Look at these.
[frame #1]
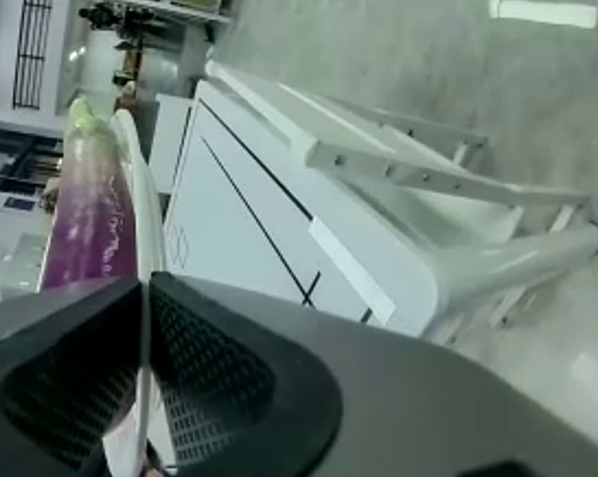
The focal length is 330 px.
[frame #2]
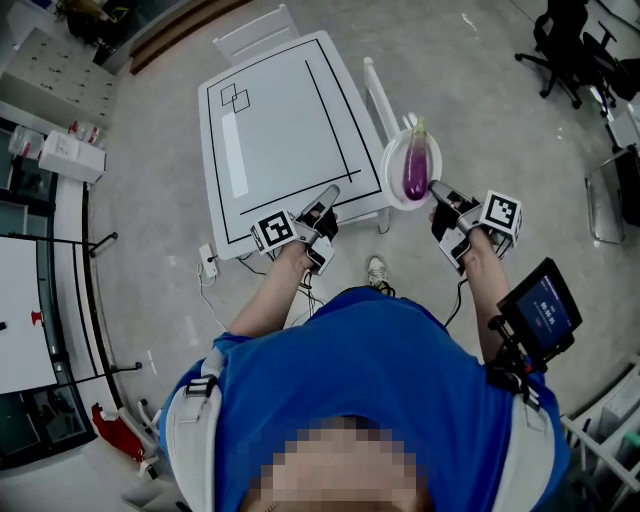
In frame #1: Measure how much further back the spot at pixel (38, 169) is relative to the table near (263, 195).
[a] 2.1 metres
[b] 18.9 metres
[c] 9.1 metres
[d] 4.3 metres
[d] 4.3 metres
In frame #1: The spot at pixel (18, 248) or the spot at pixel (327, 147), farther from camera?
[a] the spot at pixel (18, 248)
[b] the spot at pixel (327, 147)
[a] the spot at pixel (18, 248)
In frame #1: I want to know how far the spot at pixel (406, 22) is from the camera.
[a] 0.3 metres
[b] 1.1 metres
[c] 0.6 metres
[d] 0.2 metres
[b] 1.1 metres
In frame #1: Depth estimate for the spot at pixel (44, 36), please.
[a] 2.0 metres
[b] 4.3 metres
[b] 4.3 metres
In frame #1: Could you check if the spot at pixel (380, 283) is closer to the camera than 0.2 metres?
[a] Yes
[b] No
[b] No
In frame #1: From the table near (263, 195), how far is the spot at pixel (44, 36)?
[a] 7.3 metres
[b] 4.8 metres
[a] 7.3 metres
